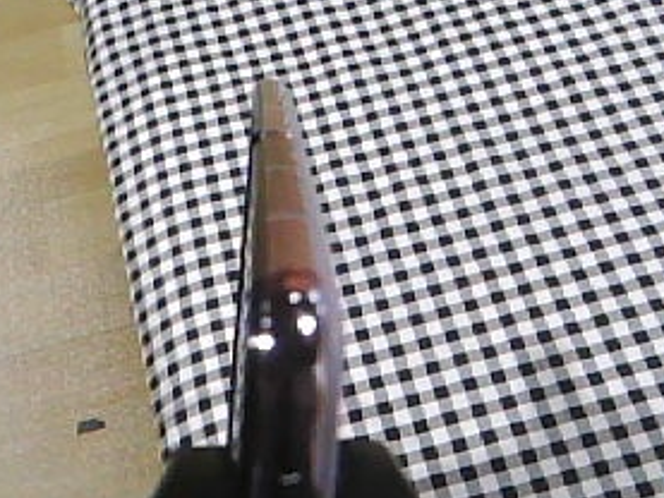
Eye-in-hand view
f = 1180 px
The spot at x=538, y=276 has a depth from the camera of 85.0cm.
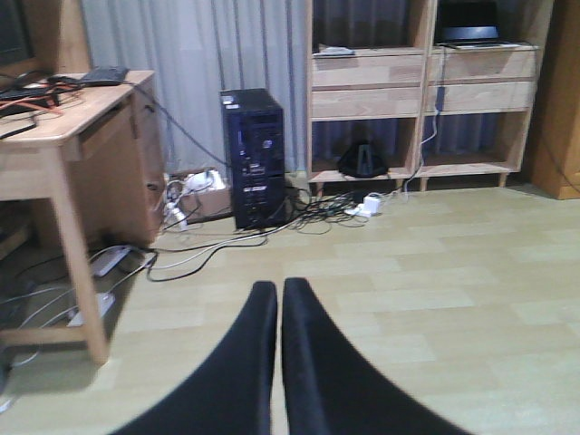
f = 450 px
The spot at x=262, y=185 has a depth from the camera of 211.0cm.
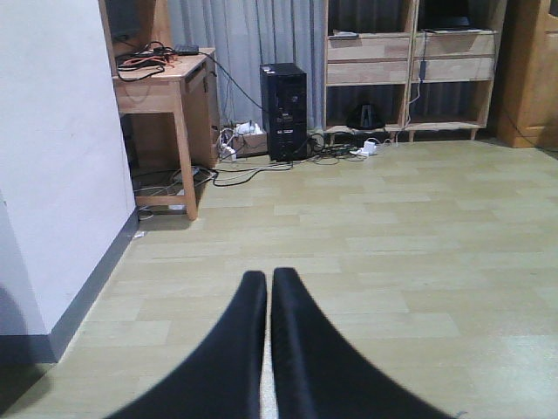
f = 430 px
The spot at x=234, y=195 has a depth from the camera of 245.9cm.
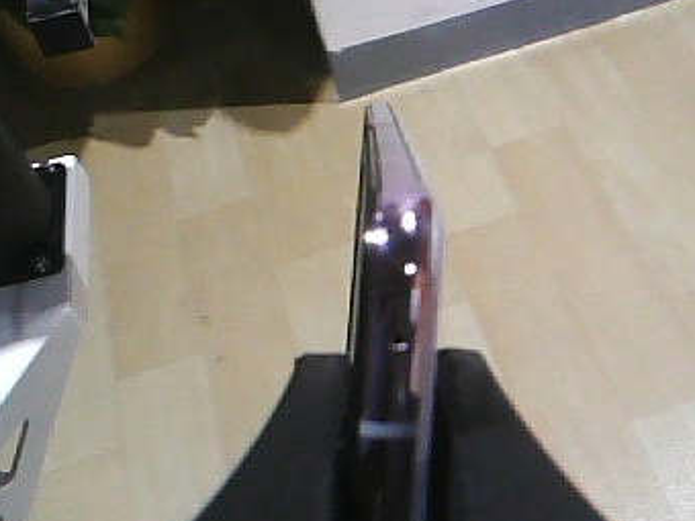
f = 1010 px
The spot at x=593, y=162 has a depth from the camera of 149.2cm.
